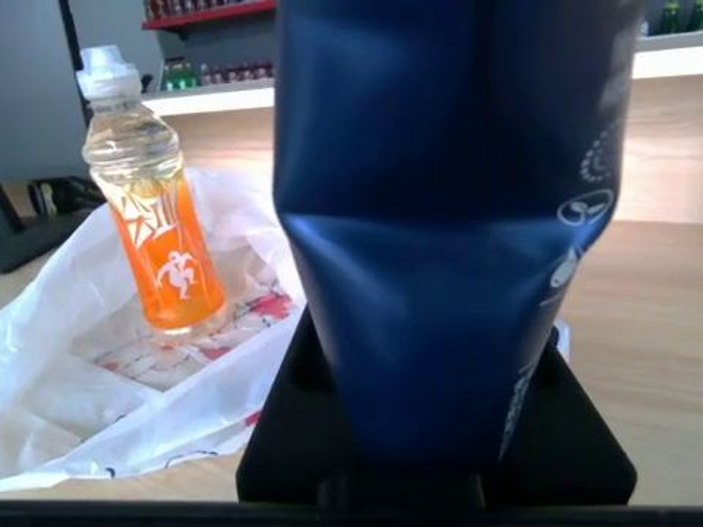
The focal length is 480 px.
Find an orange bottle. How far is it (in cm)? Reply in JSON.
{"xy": [132, 154], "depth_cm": 34.7}
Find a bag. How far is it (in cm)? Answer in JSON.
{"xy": [60, 400], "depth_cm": 34.7}
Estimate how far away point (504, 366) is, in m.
0.056
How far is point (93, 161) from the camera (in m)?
0.349
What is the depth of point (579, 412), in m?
0.077
